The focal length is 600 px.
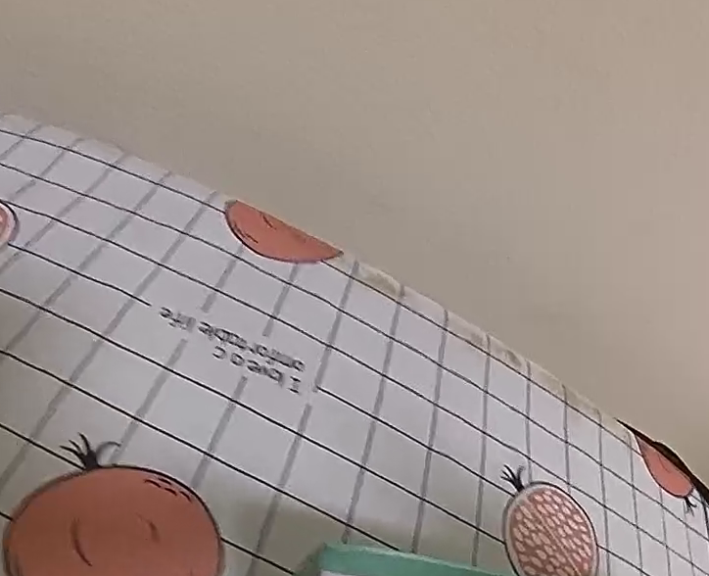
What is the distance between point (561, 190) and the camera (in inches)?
14.23

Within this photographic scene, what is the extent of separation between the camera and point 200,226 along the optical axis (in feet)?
1.02

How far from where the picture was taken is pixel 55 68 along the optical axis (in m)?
0.34

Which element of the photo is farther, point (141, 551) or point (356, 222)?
point (356, 222)

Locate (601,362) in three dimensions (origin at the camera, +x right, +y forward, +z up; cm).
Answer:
(18.0, 40.9, -4.2)

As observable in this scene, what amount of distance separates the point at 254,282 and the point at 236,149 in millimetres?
112

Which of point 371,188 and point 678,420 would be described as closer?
point 371,188

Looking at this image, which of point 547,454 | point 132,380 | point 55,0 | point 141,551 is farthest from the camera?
point 55,0

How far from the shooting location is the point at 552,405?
13.37 inches

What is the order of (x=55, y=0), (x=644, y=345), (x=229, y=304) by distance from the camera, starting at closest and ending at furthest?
1. (x=229, y=304)
2. (x=55, y=0)
3. (x=644, y=345)

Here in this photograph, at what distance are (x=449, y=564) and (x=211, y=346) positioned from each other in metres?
0.13

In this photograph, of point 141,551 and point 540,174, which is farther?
point 540,174

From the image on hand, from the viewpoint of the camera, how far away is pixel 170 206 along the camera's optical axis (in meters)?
0.31

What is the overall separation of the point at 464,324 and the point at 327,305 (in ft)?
0.30

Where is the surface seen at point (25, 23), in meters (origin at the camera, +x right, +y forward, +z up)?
(-0.197, 0.334, 0.193)

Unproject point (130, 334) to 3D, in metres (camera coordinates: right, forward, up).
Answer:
(-0.091, 0.235, -0.017)

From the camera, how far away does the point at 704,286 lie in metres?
0.37

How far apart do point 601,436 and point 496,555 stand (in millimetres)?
144

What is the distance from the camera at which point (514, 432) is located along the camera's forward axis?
30.4cm

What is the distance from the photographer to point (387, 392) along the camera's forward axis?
0.28 meters

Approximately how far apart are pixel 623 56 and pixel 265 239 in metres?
0.24

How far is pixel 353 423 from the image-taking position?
25.3 centimetres

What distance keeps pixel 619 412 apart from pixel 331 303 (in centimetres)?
25.4
